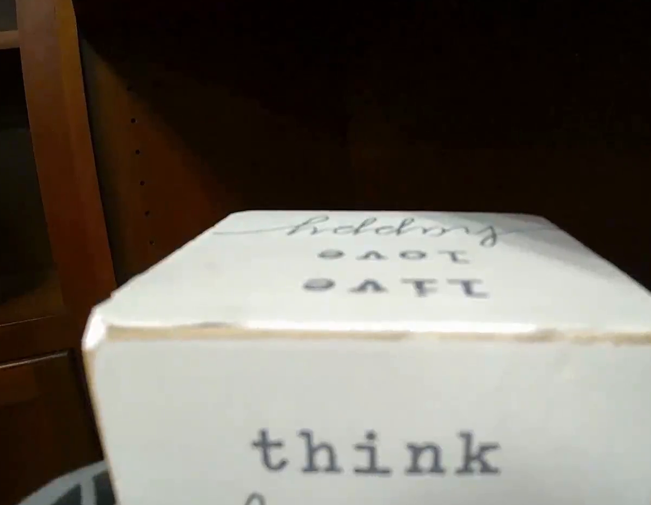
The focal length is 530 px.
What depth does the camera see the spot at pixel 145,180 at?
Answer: Approximately 57.1 centimeters.
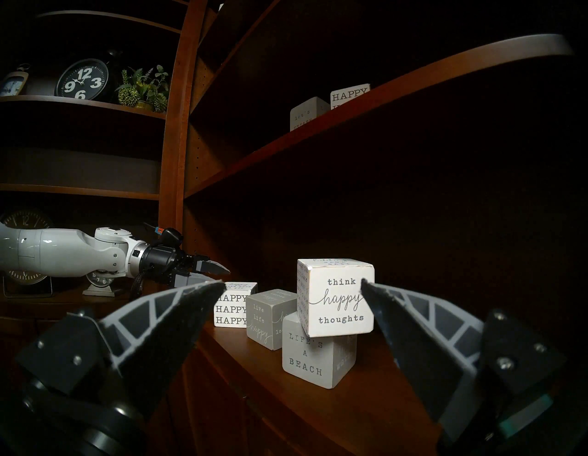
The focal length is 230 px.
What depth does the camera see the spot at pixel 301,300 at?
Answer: Approximately 27.8 centimeters.
